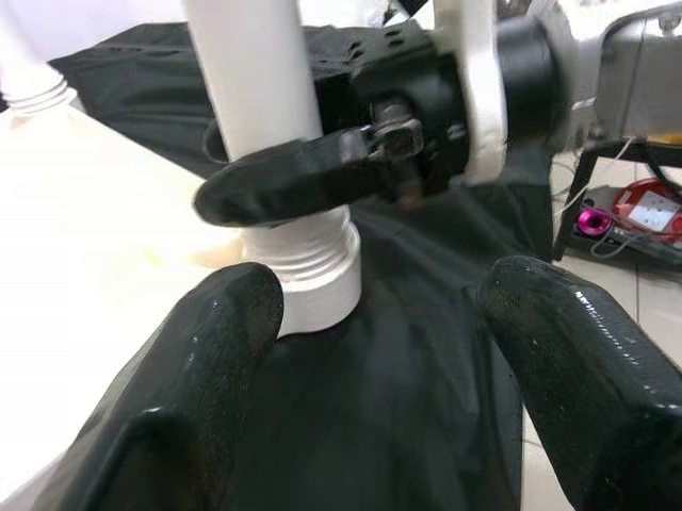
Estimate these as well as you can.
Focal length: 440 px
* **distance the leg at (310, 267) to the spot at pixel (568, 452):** 13.5 cm
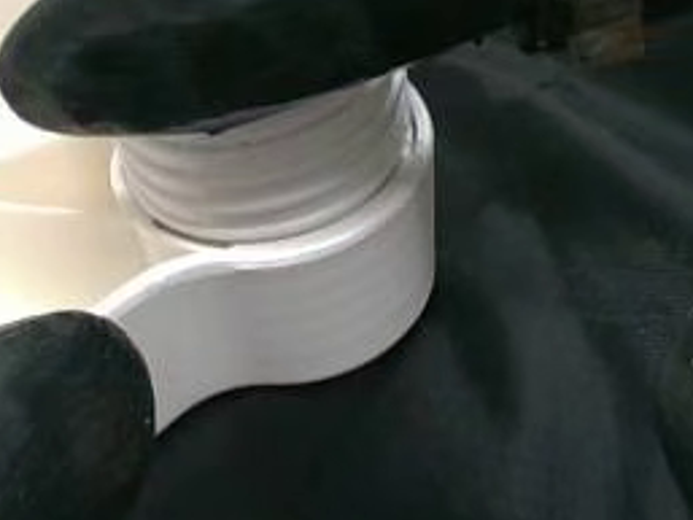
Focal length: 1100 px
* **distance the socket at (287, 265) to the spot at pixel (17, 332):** 9.1 cm
